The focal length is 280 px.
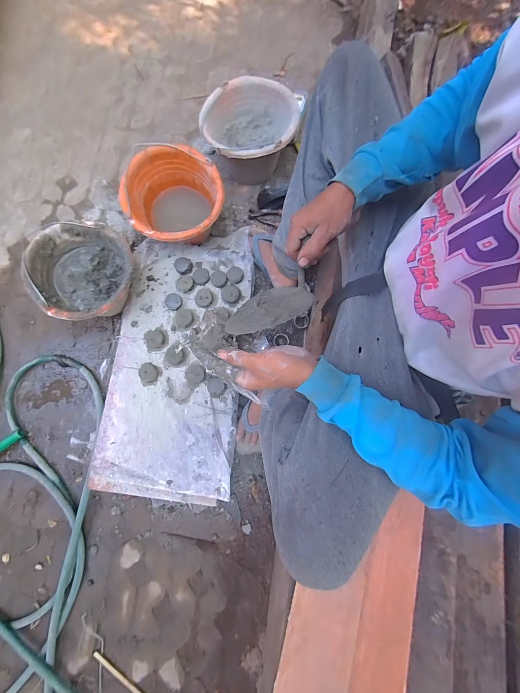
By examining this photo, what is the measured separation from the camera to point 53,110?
938mm

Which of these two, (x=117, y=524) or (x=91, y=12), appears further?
(x=91, y=12)

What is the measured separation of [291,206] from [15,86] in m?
1.099

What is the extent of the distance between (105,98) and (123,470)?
46.74 inches

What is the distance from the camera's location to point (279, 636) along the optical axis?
21.94 inches

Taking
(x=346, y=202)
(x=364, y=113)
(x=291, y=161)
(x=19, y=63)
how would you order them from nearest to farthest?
(x=346, y=202) < (x=364, y=113) < (x=291, y=161) < (x=19, y=63)

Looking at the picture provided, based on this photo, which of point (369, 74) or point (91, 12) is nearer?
point (369, 74)

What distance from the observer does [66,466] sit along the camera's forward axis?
2.397 feet

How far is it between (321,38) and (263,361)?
124.9 centimetres

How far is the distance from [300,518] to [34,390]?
0.793 meters

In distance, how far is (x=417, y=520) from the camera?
543 millimetres

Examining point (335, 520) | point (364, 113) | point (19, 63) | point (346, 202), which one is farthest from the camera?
point (19, 63)

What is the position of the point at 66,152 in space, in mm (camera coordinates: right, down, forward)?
(-628, -628, 905)

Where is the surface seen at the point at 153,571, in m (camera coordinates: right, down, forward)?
(-0.260, 0.551, 0.684)

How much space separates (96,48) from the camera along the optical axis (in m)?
0.980

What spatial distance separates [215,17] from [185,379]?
126.3 cm

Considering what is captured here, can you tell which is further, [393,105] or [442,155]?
[393,105]

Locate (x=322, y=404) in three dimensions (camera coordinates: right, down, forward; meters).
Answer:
(0.079, 0.073, 0.352)

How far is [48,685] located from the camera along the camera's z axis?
62.0cm

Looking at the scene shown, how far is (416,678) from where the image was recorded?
0.509 meters

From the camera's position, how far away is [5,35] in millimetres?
980

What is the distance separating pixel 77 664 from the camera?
63.6 centimetres

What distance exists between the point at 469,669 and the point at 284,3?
1.908m
